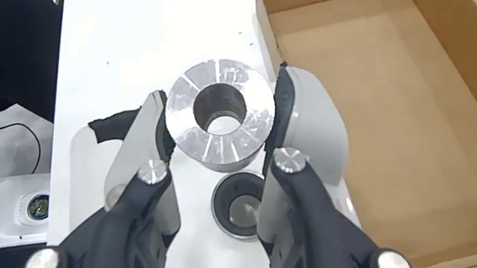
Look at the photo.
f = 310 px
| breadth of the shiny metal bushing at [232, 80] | 3.9 cm |
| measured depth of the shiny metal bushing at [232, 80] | 11.3 cm |
